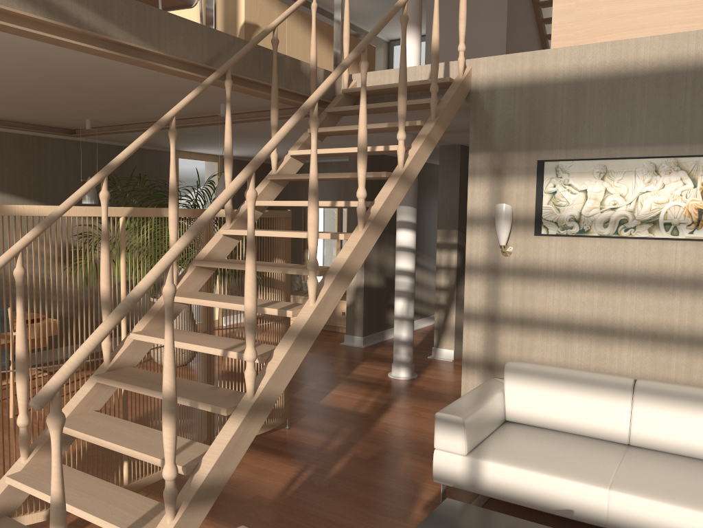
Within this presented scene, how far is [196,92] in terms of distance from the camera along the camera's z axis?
3.34 meters

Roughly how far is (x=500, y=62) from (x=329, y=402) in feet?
9.98

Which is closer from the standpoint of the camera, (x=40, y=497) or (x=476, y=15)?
(x=40, y=497)

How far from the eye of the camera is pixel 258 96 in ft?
13.4

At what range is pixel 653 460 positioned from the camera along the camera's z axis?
311 cm

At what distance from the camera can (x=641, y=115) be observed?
12.0ft

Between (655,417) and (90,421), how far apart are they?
9.36 ft

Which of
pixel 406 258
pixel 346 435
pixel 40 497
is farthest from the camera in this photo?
pixel 406 258

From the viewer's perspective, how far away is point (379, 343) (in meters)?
7.70

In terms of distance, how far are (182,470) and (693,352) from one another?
295 centimetres

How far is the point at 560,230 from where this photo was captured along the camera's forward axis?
12.9ft

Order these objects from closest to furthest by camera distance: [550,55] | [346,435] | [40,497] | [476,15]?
[40,497] → [550,55] → [346,435] → [476,15]

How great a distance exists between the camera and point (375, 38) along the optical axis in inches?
465

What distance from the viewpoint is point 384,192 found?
10.9 ft

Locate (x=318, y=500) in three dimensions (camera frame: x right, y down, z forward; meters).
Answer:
(-0.19, 1.34, 3.46)

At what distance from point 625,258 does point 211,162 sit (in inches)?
237

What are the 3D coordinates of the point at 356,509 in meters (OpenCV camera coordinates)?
(0.03, 1.36, 3.37)

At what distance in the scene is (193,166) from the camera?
8.11 metres

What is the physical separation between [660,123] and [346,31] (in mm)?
2286

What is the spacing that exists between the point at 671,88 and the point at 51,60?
3596 millimetres

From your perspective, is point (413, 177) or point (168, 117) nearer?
point (168, 117)

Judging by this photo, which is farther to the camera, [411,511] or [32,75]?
[32,75]

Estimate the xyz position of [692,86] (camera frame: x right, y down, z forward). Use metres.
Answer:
(1.96, -1.01, 3.49)
